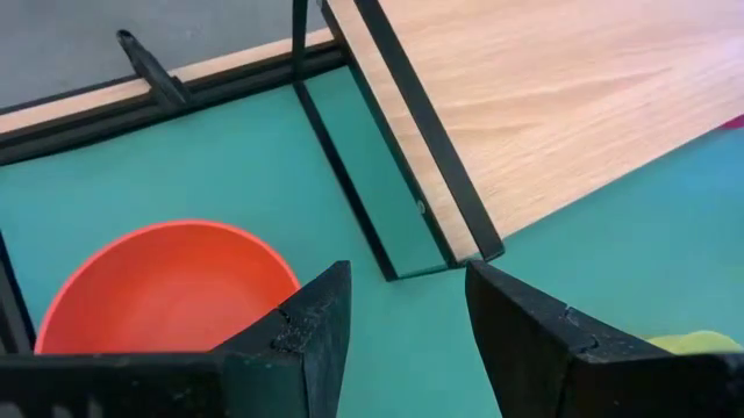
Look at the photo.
the red bowl located at (187, 279) offset from the jaw tips along pointing direction:
154 millimeters
gripper aim correction toward the red bowl located at (187, 279):
left: 154 millimeters, down: 90 millimeters
